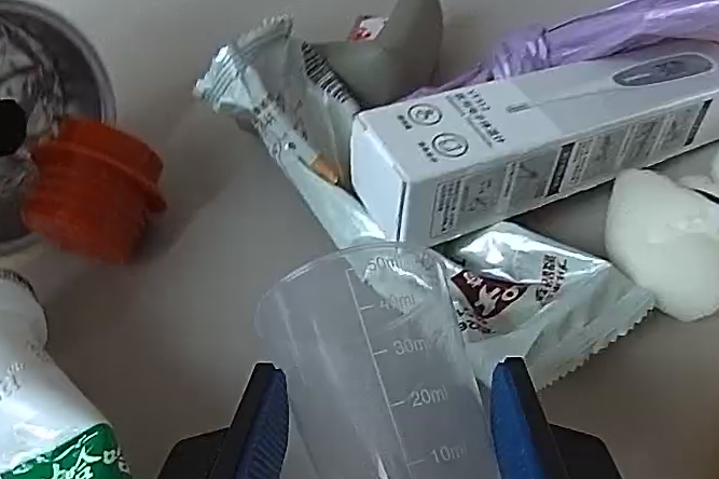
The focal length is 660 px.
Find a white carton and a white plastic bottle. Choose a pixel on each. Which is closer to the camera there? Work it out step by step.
White carton: at (457, 161), depth ≈ 14.7 cm
White plastic bottle: at (9, 459), depth ≈ 11.4 cm
Depths: 11.4 < 14.7
Closer to the camera: white plastic bottle
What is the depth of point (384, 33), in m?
0.20
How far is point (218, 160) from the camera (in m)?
0.21
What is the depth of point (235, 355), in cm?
16.6
